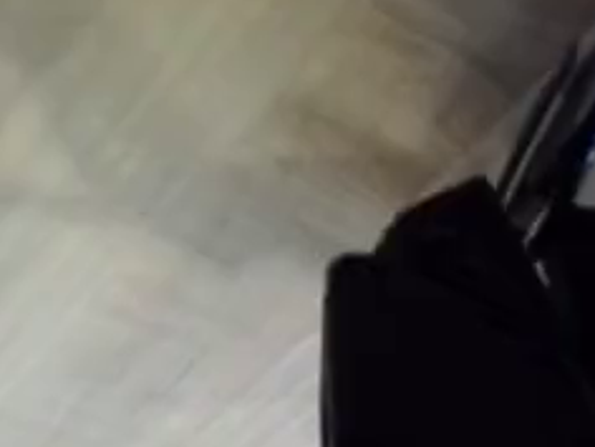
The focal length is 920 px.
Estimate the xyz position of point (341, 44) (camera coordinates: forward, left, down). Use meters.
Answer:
(0.205, -0.010, -0.041)

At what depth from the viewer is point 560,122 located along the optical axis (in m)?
0.19

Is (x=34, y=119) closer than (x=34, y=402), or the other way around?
(x=34, y=119)

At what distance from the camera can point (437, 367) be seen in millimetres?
141

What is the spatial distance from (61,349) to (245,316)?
0.166 ft

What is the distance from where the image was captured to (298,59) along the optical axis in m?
0.21

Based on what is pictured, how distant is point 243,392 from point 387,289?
12.2 cm

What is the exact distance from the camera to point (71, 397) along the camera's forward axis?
0.26 meters

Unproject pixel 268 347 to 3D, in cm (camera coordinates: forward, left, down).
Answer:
(26.2, 0.8, 3.4)

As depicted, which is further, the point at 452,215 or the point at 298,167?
the point at 298,167

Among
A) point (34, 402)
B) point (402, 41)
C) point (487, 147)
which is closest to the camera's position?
point (402, 41)

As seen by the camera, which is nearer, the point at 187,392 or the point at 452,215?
the point at 452,215

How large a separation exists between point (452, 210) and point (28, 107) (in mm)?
97

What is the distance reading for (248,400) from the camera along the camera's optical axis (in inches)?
10.76

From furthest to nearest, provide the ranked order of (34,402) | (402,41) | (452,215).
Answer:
(34,402) → (402,41) → (452,215)

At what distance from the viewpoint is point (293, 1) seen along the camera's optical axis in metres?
0.20

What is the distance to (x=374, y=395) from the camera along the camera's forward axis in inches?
5.46

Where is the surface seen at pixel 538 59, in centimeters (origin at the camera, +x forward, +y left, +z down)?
(21.3, -5.7, -3.9)

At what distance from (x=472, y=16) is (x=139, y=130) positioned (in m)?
0.08

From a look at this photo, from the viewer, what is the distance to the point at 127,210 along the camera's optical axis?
22.7cm

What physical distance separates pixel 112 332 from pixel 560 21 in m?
0.14

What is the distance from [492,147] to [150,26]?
3.53 inches

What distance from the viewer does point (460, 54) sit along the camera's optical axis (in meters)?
0.21
